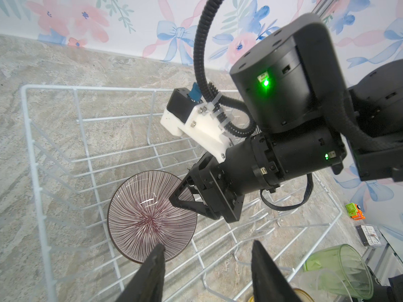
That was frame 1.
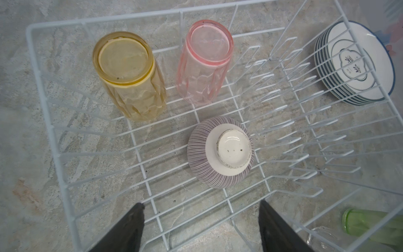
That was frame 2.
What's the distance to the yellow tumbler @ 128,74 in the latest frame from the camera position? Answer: 15.1 cm
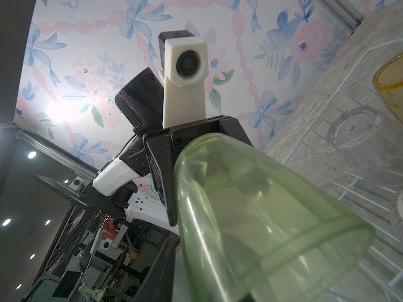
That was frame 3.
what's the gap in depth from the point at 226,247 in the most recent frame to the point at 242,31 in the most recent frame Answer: 54.1 cm
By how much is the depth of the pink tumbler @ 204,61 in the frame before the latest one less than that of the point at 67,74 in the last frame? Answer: 44.1 cm
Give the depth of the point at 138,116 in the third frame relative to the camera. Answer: 23.3 cm
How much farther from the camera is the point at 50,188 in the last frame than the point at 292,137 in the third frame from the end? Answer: 44.1 cm
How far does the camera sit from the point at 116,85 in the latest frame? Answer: 63.2 cm
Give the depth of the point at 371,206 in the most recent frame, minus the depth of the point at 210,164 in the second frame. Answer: 8.9 cm
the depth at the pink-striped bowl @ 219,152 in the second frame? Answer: 18.5 cm
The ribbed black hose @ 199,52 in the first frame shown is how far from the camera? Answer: 13.2 cm
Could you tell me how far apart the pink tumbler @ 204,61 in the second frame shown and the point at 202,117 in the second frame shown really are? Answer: 11.9 cm
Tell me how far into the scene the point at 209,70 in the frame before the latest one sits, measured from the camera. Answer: 17.9 cm
